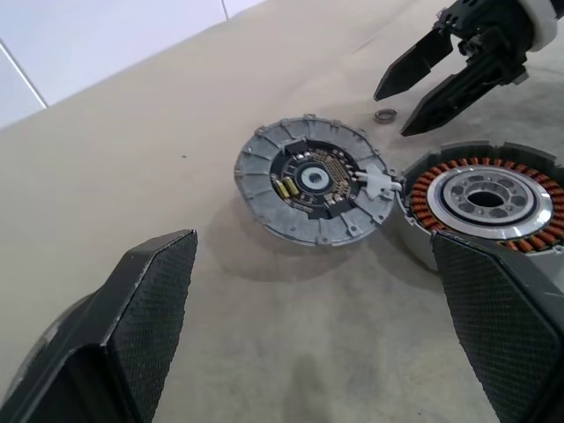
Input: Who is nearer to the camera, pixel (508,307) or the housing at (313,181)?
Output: pixel (508,307)
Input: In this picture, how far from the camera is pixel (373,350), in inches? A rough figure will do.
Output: ~6 inches
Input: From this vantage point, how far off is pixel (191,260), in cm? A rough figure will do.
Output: ~10 centimeters
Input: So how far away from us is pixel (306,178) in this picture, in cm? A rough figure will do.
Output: ~17 centimeters
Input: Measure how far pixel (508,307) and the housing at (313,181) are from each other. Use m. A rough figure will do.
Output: ~0.11 meters
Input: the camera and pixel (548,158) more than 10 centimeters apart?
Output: yes
